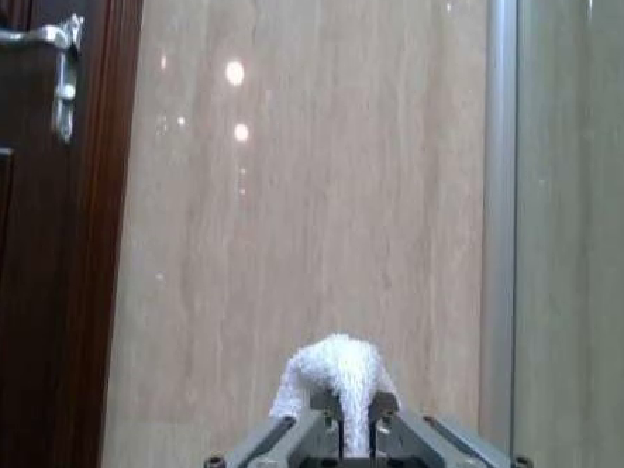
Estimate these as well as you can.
Is the spot at pixel (334, 171) less than 2000 mm away from where the picture was taken? Answer: Yes
Would you say the spot at pixel (588, 425) lies more than 300 mm from where the camera is? Answer: Yes
What depth does the camera see the spot at pixel (228, 138) at? Roughly is fine. Answer: About 625 mm.
